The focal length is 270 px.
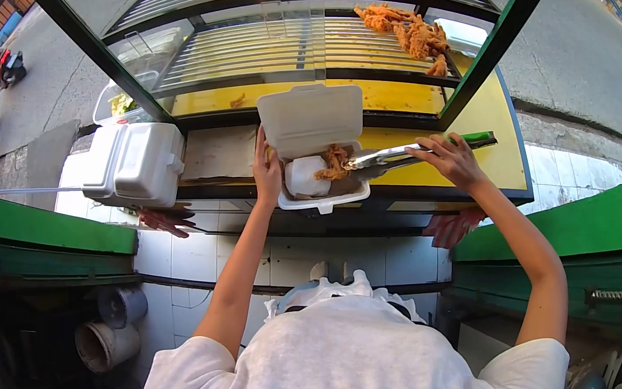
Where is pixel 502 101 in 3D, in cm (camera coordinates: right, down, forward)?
(54.7, -27.6, 60.9)

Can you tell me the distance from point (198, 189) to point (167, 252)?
1064 mm

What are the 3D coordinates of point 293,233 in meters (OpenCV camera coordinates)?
(-0.087, 0.190, 1.318)

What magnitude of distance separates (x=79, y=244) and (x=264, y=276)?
96.6 centimetres

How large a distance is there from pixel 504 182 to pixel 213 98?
827 mm

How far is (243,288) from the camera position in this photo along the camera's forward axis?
424 mm

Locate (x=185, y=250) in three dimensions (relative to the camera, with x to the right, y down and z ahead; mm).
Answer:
(-701, 309, 1388)

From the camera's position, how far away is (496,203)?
0.378m

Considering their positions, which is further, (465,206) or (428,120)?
(465,206)

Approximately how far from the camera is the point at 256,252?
18.12 inches

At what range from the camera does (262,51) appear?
577 millimetres

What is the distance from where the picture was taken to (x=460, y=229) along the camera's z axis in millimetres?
734

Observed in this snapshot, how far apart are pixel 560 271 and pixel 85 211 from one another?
7.761 feet

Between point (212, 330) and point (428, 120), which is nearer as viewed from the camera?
point (212, 330)

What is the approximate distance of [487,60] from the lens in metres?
0.336

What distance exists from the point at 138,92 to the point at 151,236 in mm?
1246

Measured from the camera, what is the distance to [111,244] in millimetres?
1153

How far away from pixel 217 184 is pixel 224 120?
16.3cm

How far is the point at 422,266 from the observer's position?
1.308 metres

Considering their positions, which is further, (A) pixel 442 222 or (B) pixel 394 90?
(A) pixel 442 222

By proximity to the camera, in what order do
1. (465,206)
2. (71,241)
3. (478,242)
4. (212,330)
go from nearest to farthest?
1. (212,330)
2. (465,206)
3. (71,241)
4. (478,242)

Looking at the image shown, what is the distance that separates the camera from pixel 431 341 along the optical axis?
0.709 ft

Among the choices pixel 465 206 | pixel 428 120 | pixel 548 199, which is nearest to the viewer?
pixel 428 120
